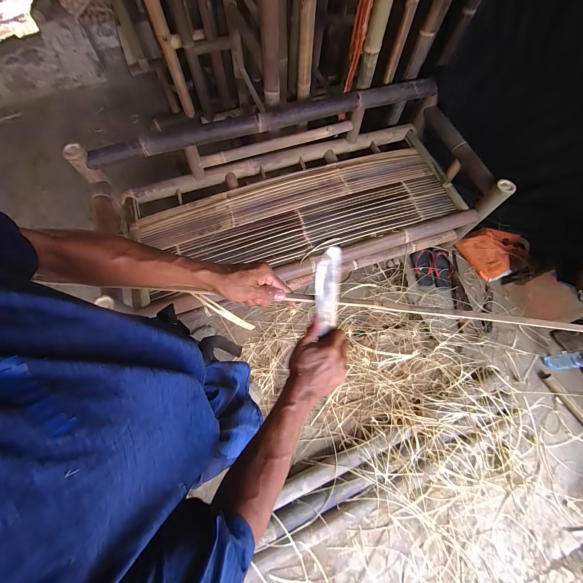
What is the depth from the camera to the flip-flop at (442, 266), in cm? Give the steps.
Edges: (442, 249), (443, 288)
Actual span across the view ~ 21.0 cm
Span in the image = sqrt((443 - 442)**2 + (288 - 249)**2) = 39 px
Focal length ~ 270 px
Depth = focal length * actual span / span in the image = 270 * 21.0 / 39 = 145.4 cm
